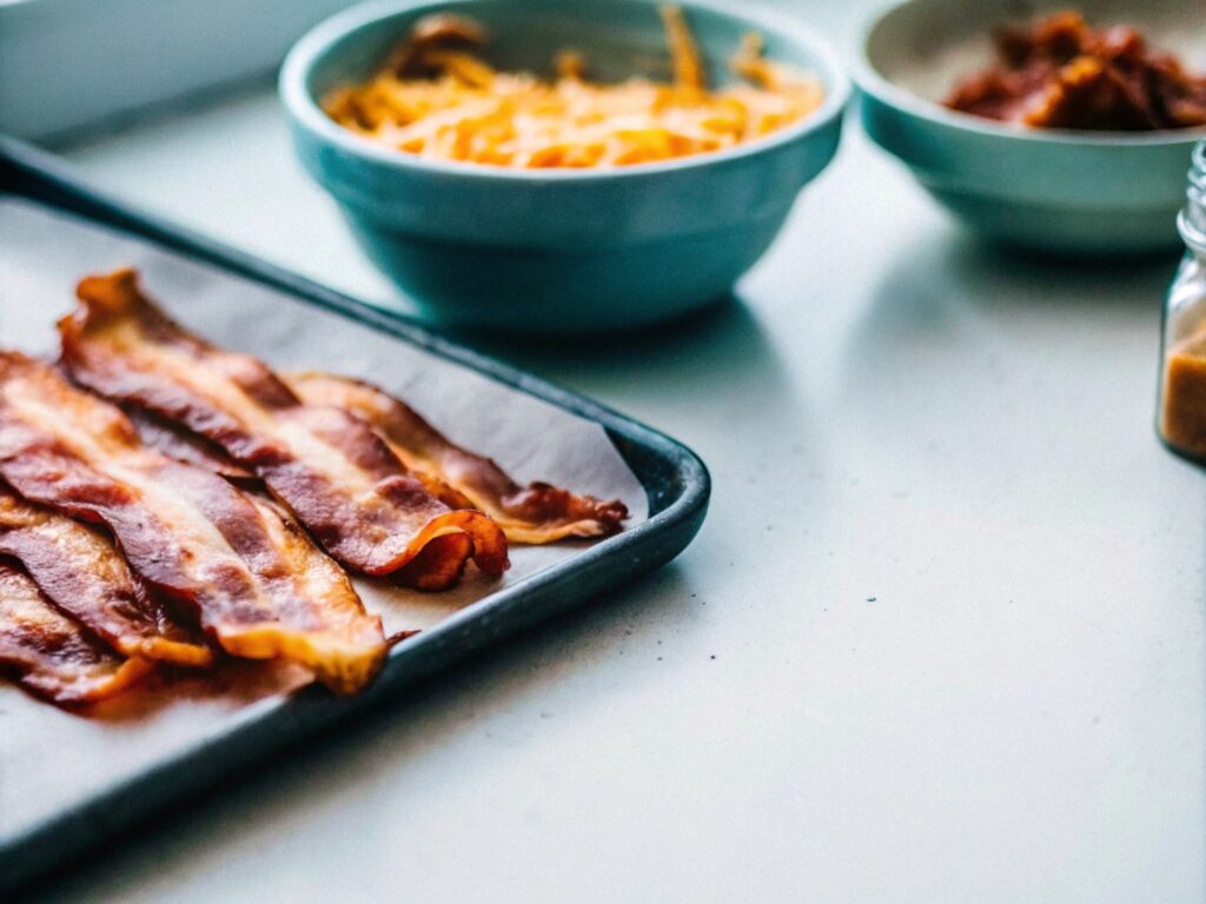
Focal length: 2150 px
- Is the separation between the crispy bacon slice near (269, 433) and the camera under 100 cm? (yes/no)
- Yes
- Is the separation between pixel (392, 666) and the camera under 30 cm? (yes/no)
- No
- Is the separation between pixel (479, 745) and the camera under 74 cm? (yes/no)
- Yes
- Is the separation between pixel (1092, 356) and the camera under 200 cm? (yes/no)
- Yes
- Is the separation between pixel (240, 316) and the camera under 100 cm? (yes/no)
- Yes
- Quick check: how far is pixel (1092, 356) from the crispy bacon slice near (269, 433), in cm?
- Approximately 26.7 cm
